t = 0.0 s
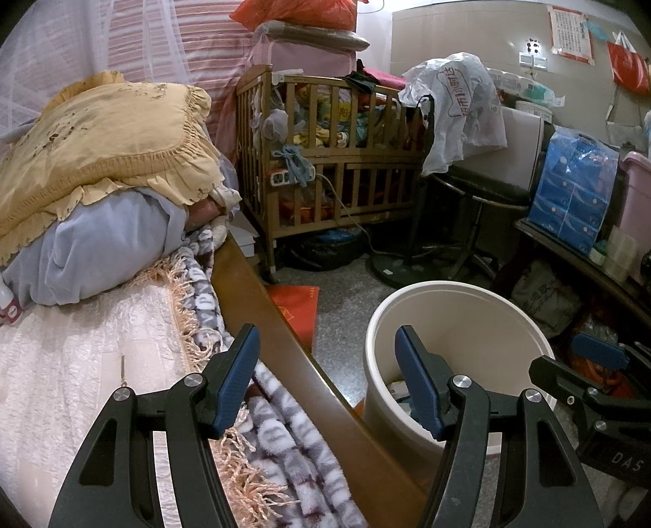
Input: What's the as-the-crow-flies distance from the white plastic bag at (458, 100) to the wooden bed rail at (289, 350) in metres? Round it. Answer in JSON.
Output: {"result_m": 0.93}
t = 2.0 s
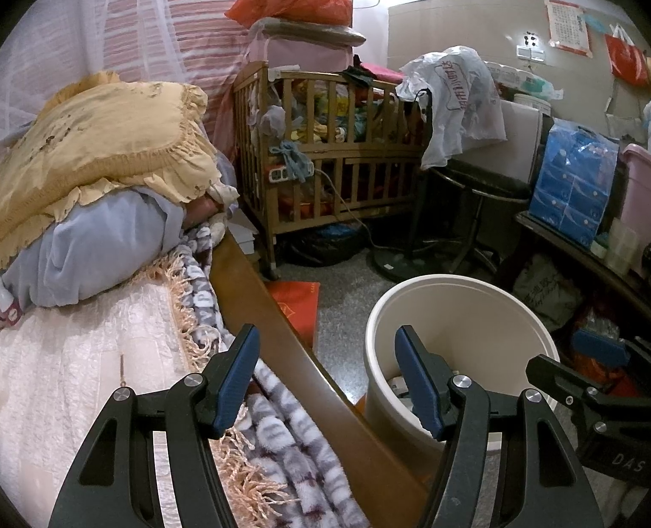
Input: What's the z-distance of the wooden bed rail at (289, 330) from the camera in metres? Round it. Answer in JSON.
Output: {"result_m": 0.28}
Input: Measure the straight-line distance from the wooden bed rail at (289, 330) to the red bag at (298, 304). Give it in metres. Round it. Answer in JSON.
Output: {"result_m": 0.56}
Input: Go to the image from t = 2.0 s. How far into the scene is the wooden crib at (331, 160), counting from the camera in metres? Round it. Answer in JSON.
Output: {"result_m": 0.98}
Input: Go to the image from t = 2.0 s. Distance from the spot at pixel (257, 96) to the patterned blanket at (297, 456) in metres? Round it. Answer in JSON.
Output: {"result_m": 0.96}
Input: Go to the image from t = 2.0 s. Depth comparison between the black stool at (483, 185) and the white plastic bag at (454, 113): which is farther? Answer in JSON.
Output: {"result": "black stool"}
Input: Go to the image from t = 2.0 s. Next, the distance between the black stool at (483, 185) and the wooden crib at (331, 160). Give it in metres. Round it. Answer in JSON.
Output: {"result_m": 0.61}
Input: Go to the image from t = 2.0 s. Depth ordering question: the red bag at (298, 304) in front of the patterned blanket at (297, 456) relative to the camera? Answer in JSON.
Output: {"result": false}
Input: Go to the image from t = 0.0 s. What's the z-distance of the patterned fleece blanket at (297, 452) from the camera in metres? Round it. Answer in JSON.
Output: {"result_m": 0.15}
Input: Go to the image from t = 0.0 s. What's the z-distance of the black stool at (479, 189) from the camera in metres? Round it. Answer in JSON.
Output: {"result_m": 0.85}
